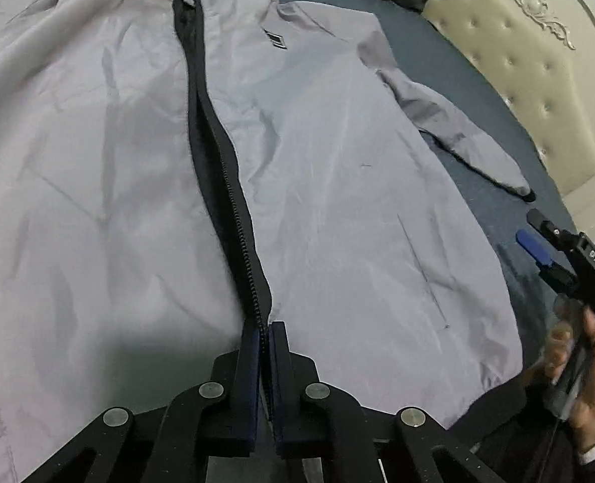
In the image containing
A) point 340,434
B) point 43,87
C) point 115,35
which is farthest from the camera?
point 115,35

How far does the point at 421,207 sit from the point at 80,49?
0.31 meters

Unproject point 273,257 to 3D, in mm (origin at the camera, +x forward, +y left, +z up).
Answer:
(167, 13, -9)

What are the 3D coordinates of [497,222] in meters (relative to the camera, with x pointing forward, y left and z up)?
(0.380, -0.290, 0.028)

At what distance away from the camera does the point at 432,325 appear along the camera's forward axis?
0.637 feet

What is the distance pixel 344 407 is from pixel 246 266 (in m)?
0.10

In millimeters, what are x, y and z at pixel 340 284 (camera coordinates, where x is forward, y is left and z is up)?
(179, -25, -25)

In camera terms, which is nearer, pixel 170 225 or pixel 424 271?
pixel 170 225

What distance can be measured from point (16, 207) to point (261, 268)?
13.7 cm

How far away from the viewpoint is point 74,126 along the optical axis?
14.3cm

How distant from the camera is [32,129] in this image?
0.13m

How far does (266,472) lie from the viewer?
114 millimetres

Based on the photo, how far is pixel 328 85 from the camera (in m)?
0.29

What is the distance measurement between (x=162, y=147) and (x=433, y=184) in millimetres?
235

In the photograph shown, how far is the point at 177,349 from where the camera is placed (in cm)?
12.7

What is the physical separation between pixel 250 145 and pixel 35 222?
147mm

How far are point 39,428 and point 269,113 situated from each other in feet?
0.83

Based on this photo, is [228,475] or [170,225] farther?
[170,225]

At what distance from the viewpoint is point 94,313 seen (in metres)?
0.11

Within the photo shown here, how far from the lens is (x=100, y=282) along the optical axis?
12.0cm

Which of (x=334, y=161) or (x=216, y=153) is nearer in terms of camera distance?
(x=216, y=153)

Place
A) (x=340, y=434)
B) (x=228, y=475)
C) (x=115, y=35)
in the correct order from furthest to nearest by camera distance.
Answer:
(x=115, y=35), (x=228, y=475), (x=340, y=434)

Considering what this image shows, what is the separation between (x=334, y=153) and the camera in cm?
23.8
